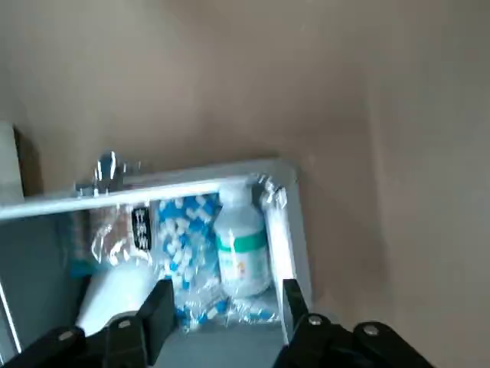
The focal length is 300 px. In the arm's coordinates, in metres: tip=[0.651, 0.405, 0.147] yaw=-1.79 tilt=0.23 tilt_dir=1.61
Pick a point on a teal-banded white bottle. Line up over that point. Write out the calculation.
Teal-banded white bottle: pixel (239, 224)
Going straight down, the gripper lands at: (262, 229)
Gap right in the picture ≈ -0.019 m
Gap up in the picture ≈ 0.005 m
Picture right, in the arm's axes = (cos(yaw), sin(yaw)) = (cos(-1.79), sin(-1.79)) = (-0.217, -0.976)
Picture up, in the arm's axes = (-sin(yaw), cos(yaw)) = (0.976, -0.217)
Move = gap right * picture right + gap up * picture up = -0.019 * (-0.217, -0.976) + 0.005 * (0.976, -0.217) = (0.009, 0.017) m
Goal = tip + move = (0.651, 0.405) + (0.009, 0.017) = (0.660, 0.422) m
Distance to move = sqrt(0.009^2 + 0.017^2) = 0.019 m
Lined up before moving (within 0.02 m)? 0.019 < 0.02, so yes
